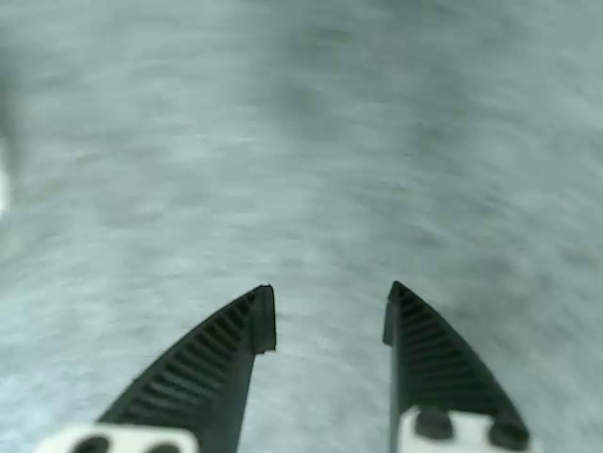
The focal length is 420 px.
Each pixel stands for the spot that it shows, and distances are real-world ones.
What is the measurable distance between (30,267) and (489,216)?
0.198 metres

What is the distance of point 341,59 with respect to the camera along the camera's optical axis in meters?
0.157

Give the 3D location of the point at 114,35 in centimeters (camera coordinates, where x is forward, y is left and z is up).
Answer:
(15.2, 6.7, 6.9)

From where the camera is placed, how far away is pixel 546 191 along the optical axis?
0.176 meters

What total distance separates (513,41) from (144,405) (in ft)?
0.539

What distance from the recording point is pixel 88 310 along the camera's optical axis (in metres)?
0.193

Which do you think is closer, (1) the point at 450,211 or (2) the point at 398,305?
(2) the point at 398,305

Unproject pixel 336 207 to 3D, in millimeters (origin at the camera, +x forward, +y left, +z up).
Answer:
(177, -15, 9)

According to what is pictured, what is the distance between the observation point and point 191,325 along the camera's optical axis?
19.8 centimetres

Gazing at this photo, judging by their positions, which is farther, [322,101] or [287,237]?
[287,237]

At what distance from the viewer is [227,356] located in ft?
0.330

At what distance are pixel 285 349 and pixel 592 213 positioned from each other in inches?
5.77

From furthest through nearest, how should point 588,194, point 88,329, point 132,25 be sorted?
point 88,329 → point 588,194 → point 132,25

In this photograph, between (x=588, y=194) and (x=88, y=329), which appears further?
(x=88, y=329)

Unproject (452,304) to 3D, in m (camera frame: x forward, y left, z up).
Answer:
(0.195, -0.069, -0.035)

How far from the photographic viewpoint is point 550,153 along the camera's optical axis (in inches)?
6.70

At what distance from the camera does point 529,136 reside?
0.550 feet

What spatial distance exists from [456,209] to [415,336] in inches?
3.52

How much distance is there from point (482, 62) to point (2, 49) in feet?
0.575

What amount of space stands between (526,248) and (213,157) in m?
0.139

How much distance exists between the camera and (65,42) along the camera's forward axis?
0.153 meters

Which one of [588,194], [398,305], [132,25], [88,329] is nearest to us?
[398,305]

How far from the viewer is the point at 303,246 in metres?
0.184
